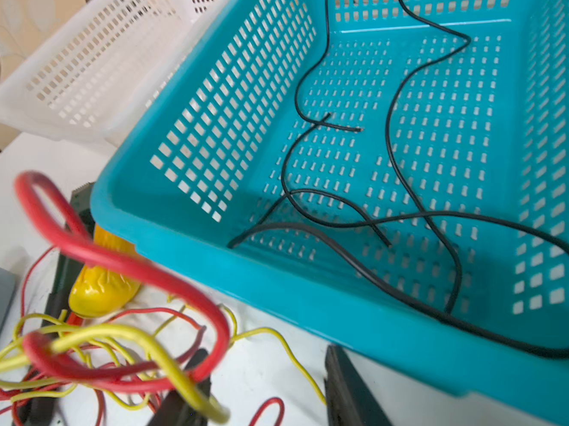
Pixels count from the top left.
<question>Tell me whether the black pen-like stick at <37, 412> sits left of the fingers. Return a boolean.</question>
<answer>True</answer>
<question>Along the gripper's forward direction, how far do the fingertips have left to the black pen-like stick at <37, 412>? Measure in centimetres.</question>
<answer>6.5</answer>
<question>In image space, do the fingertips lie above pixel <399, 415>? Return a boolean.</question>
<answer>True</answer>
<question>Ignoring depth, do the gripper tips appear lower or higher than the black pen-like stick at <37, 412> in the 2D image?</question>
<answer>Higher</answer>
